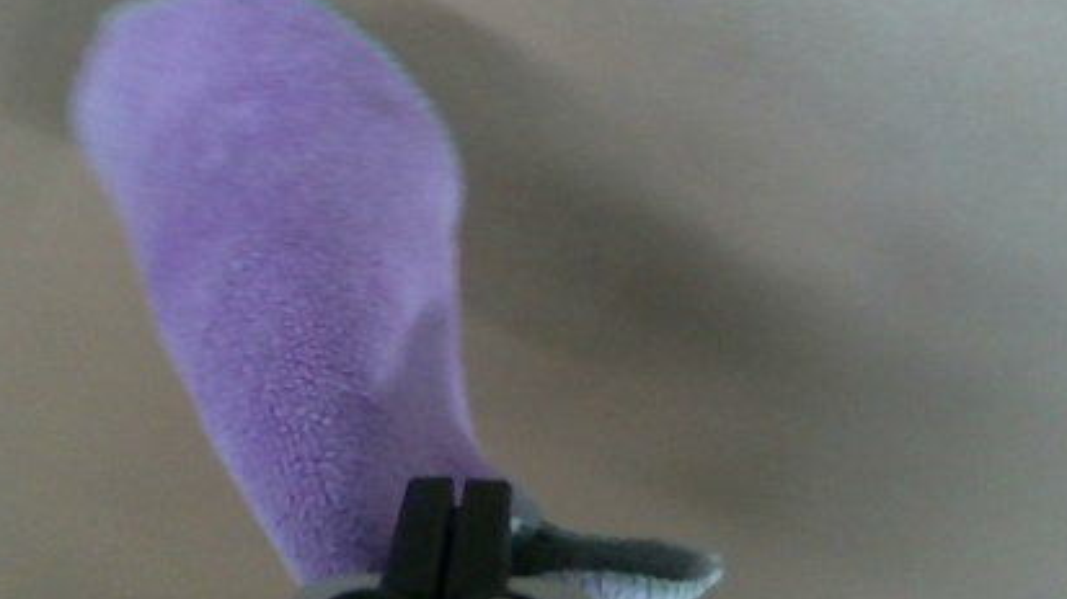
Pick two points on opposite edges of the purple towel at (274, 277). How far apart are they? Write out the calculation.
Physical size: about 6.2 cm
Opposite edges: (158, 327), (460, 200)
Size in pixels = sqrt((460 - 158)^2 + (327 - 200)^2) = 328 px
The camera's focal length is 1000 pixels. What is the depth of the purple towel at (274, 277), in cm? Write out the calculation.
Depth = focal length * physical size / size in pixels = 1000 * 6.2 / 328 = 18.9 cm
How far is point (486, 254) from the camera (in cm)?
45.6
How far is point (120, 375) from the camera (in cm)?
45.9
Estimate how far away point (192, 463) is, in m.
0.48
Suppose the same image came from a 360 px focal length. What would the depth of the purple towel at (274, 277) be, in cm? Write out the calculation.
Depth = focal length * physical size / size in pixels = 360 * 6.2 / 328 = 6.8 cm
